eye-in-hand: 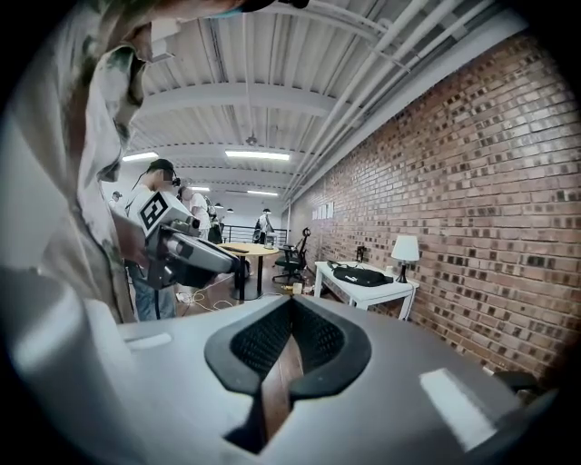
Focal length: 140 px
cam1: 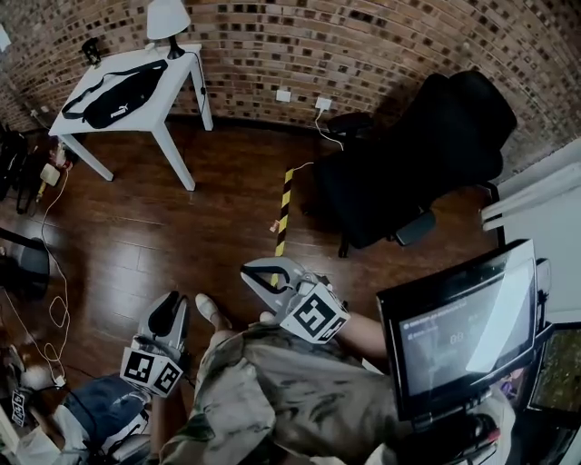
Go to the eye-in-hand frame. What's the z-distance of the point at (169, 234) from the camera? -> Somewhere near 17.4 cm.
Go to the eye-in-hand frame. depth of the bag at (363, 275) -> Its depth is about 91.3 cm.
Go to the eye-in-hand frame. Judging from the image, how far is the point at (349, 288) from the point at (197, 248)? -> They're about 88.4 cm apart.
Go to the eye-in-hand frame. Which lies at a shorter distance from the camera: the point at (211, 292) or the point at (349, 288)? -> the point at (349, 288)
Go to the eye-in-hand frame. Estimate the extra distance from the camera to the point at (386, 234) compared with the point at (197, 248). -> I'd say 103.3 cm.
